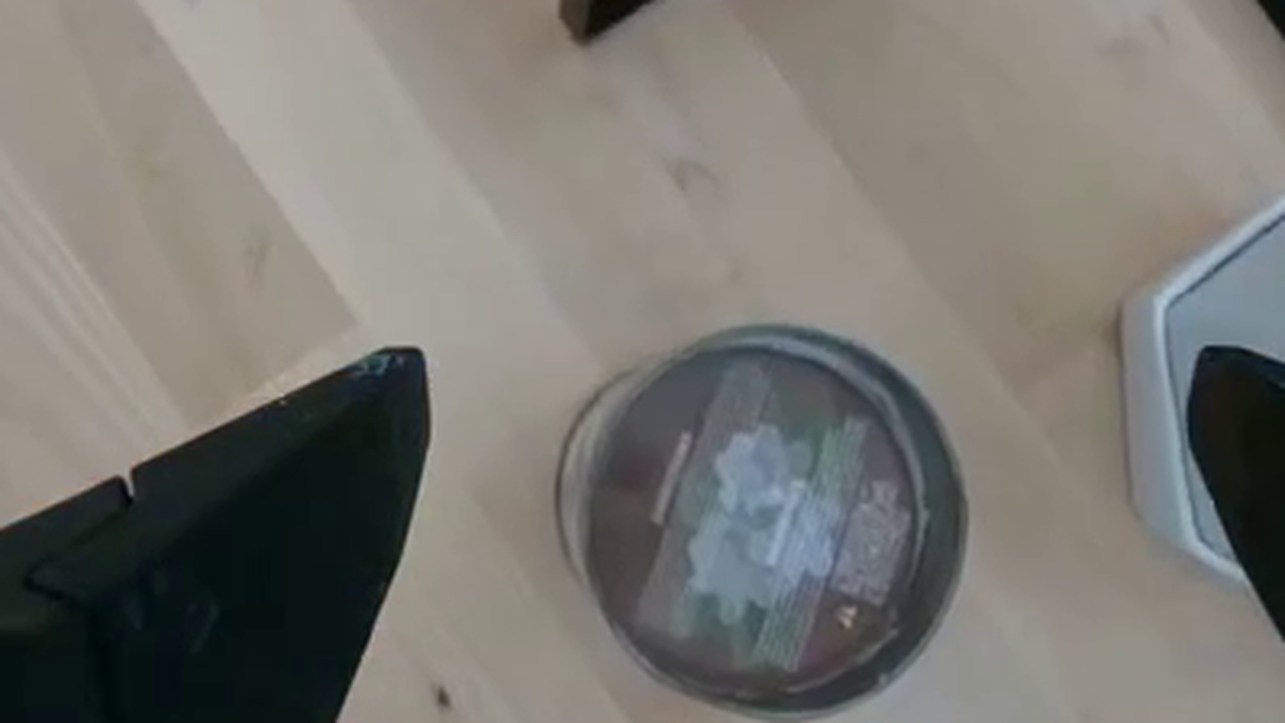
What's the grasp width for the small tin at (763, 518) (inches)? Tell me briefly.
The small tin at (763, 518) is roughly 3.0 in across.
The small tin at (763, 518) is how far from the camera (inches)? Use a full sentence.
As far as I can tell, the small tin at (763, 518) is 8.2 in from the camera.
